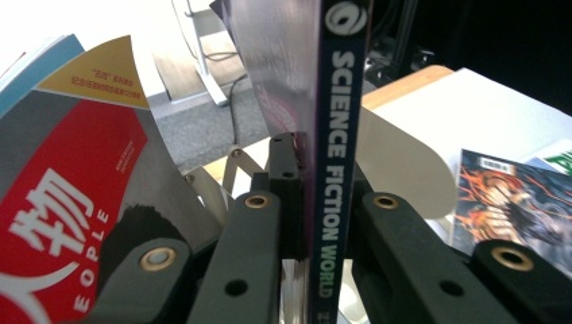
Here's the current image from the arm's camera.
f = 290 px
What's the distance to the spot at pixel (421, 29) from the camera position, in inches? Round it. 61 inches
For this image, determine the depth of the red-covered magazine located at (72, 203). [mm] 118 millimetres
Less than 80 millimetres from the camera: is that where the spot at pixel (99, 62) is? no
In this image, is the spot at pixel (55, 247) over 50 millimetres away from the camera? yes
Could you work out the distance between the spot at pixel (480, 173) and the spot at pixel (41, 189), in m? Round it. 0.45 metres
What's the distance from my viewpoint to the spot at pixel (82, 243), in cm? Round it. 12 centimetres
